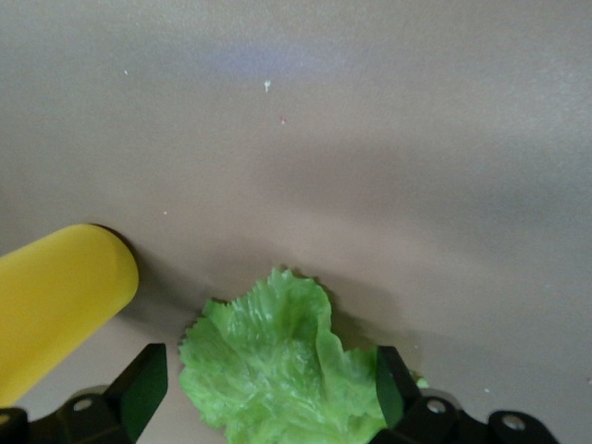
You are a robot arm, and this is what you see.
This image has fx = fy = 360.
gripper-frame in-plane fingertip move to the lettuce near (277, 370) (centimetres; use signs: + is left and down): [-0.2, 0.4]
